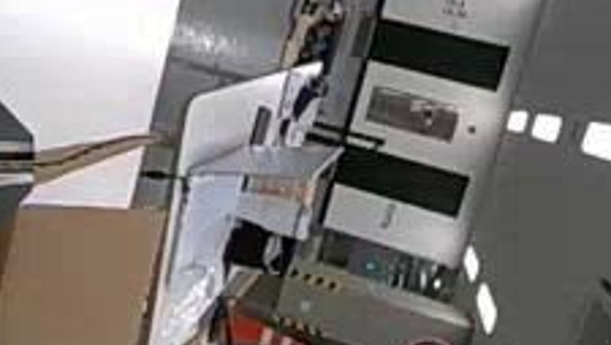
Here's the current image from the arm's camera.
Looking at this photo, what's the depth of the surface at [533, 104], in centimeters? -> 859.3
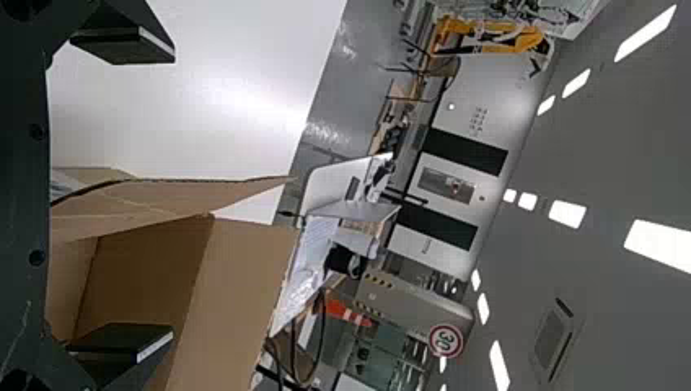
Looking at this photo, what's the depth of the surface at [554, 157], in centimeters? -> 647.6
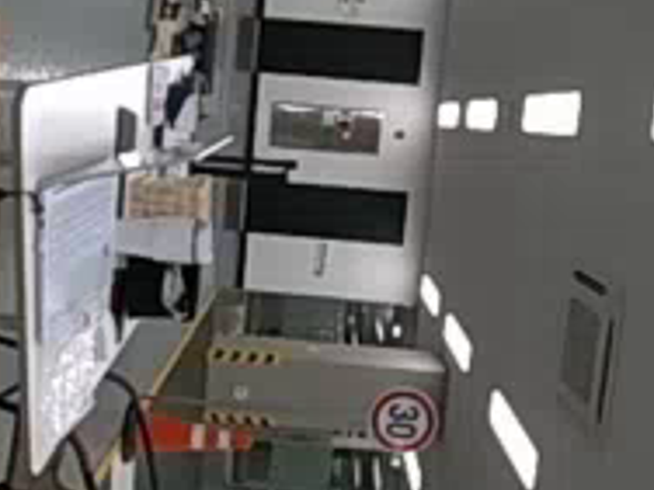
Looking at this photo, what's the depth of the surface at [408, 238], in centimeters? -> 1033.6
